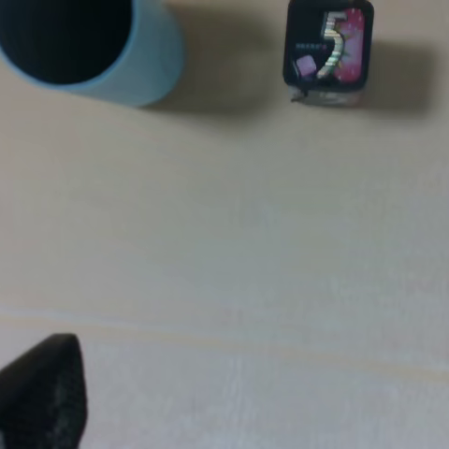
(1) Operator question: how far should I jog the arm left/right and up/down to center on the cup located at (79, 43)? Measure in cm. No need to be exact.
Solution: Just 12 centimetres left and 5 centimetres up.
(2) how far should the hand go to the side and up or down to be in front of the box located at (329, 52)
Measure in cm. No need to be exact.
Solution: Correction is 2 centimetres right and 5 centimetres up.
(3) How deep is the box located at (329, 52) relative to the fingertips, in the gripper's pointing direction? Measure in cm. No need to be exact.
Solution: The box located at (329, 52) is 18 centimetres ahead.
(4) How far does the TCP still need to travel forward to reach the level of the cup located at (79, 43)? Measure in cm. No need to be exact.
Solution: About 24 centimetres.
